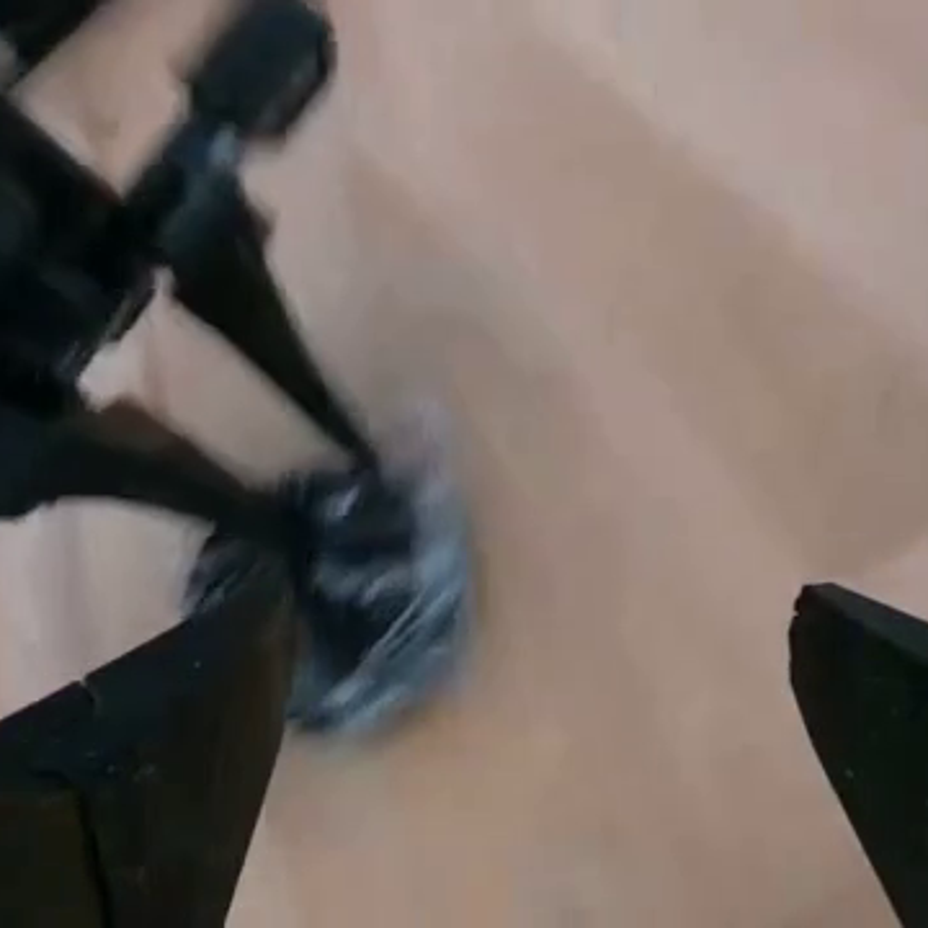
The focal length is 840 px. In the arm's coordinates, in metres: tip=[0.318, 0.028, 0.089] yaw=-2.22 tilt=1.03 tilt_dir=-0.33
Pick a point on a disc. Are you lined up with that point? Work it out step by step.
Disc: at (375, 594)
Spot straight below the gripper: (694, 759)
Error right in the image ≈ -0.075 m
Error up in the image ≈ 0.049 m
Image right, in the arm's axes = (cos(yaw), sin(yaw)) = (cos(-2.22), sin(-2.22)) = (-0.605, -0.797)
Image up, in the arm's axes = (-sin(yaw), cos(yaw)) = (0.797, -0.605)
Move = error right × image right + error up × image up = -0.075 × (-0.605, -0.797) + 0.049 × (0.797, -0.605) = (0.084, 0.030) m
Goal = tip + move = (0.318, 0.028) + (0.084, 0.030) = (0.402, 0.058) m
Length of the move = √(0.084² + 0.030²) = 0.089 m
Lined up (within 0.02 m)? 0.089 ≥ 0.02, so no
